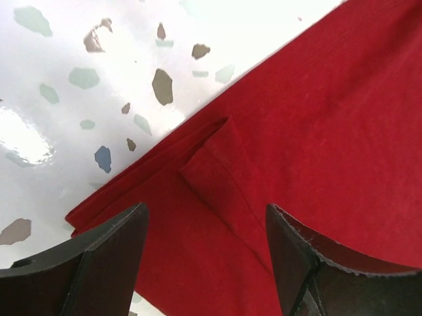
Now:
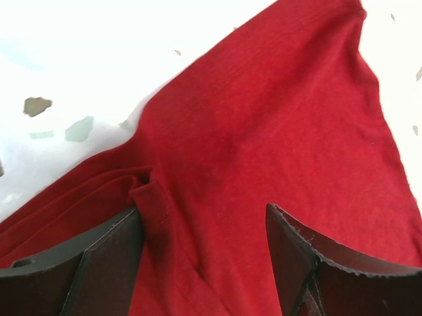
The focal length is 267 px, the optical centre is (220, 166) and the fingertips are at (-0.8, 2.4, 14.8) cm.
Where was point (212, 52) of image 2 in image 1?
[324, 20]
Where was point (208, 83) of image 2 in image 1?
[316, 48]
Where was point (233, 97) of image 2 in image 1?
[335, 61]
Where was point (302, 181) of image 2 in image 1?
[385, 148]
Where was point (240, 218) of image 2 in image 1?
[330, 173]
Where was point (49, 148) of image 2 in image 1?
[203, 85]
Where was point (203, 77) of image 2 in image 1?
[313, 42]
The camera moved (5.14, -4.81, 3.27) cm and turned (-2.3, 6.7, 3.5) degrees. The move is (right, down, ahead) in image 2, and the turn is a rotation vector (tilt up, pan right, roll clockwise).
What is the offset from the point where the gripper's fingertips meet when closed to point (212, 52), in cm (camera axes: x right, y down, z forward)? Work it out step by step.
Match in image 1: (324, 20)
Lens distortion: small
Corrected for the turn = (324, 20) rotated by (2.3, -6.7, -3.5) degrees = (282, 6)
Shift in x = 282 - 212 = 70 px
Pixels from centre = 282 - 220 = 62 px
Depth = (focal length * move right - pixels from centre * move ahead) / shift = (267 * 5.14 - 62 * 3.27) / 70 = (1372.38 - 202.74) / 70 = 1169.64 / 70 = 16.7 cm
Right of the camera = (x - centre x) * depth / focal length = (212 - 220) * 16.7 / 267 = -0.5 cm
Down from the camera = (y - centre y) * depth / focal length = (52 - 166) * 16.7 / 267 = -7.1 cm
Offset = (right, down, depth) - fingertips = (-0.5, -7.1, 16.7) - (-0.8, 2.4, 14.8) = (0.3, -9.5, 1.9) cm
Is that point where the fingertips would close? no
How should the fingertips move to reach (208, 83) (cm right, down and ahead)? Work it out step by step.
Match in image 1: (316, 48)
Lens distortion: small
Corrected for the turn = (316, 48) rotated by (2.3, -6.7, -3.5) degrees = (276, 34)
Shift in x = 276 - 208 = 68 px
Pixels from centre = 276 - 220 = 56 px
Depth = (focal length * move right - pixels from centre * move ahead) / shift = (267 * 5.14 - 56 * 3.27) / 68 = (1372.38 - 183.12) / 68 = 1189.26 / 68 = 17.5 cm
Right of the camera = (x - centre x) * depth / focal length = (208 - 220) * 17.5 / 267 = -0.8 cm
Down from the camera = (y - centre y) * depth / focal length = (83 - 166) * 17.5 / 267 = -5.4 cm
Offset = (right, down, depth) - fingertips = (-0.8, -5.4, 17.5) - (-0.8, 2.4, 14.8) = (0.0, -7.8, 2.7) cm
Is that point where the fingertips would close? no
